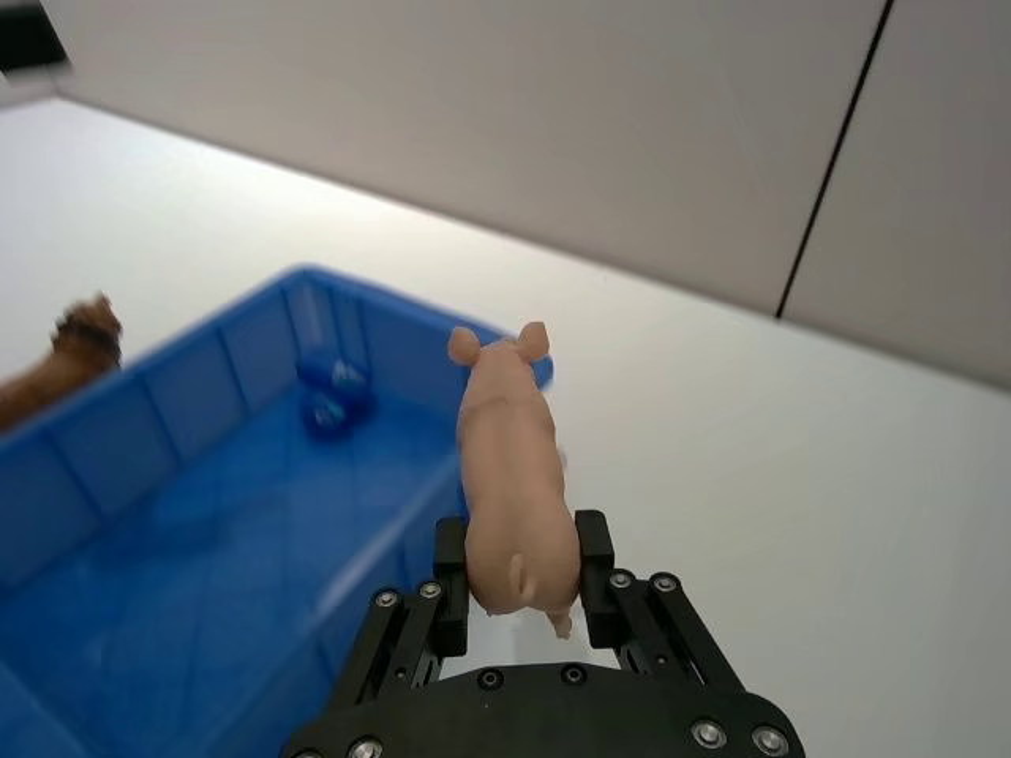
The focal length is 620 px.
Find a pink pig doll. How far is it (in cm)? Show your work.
Location: (514, 476)
Endpoints: (464, 486), (563, 478)
Span in pixels = sqrt((563 - 464)^2 + (486 - 478)^2) = 99 px
True span ≈ 2.7 cm
Depth = focal length * true span / span in pixels = 620 * 2.7 / 99 = 16.9 cm
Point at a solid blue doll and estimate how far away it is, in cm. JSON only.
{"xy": [335, 400], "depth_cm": 35.4}
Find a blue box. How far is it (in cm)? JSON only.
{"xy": [176, 414], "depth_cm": 32.8}
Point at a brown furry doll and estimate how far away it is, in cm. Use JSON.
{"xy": [63, 356], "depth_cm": 34.2}
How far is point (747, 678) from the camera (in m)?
0.263
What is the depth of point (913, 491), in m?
0.342
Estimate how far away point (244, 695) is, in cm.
18.7
